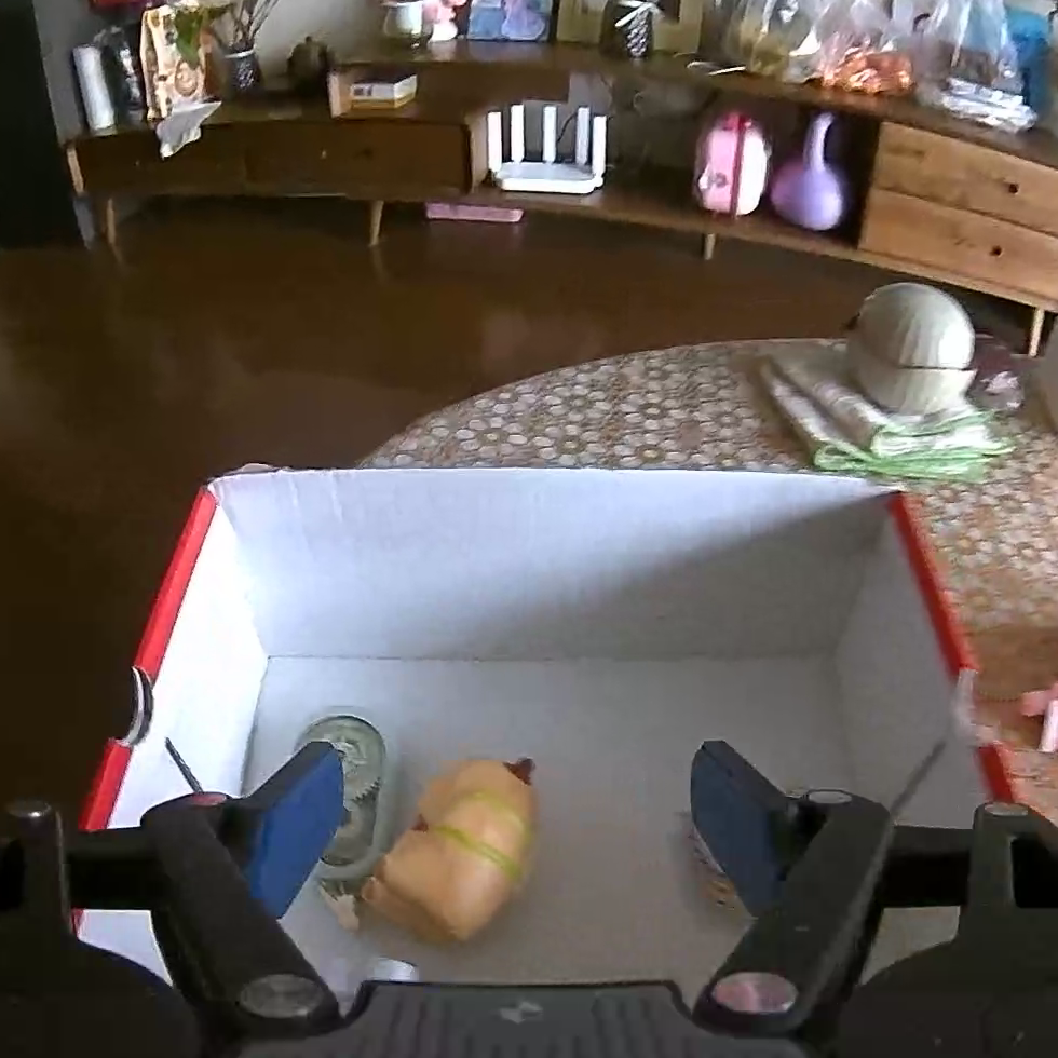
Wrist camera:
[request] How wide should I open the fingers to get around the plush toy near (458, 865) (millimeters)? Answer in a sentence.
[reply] The physical width of the plush toy near (458, 865) comes out to 42 millimetres.
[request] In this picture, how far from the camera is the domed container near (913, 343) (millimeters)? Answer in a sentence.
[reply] The distance between the lens and the domed container near (913, 343) is 447 millimetres.
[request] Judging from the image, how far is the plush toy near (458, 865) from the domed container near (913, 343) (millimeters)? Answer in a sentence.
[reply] The distance of the plush toy near (458, 865) from the domed container near (913, 343) is about 404 millimetres.
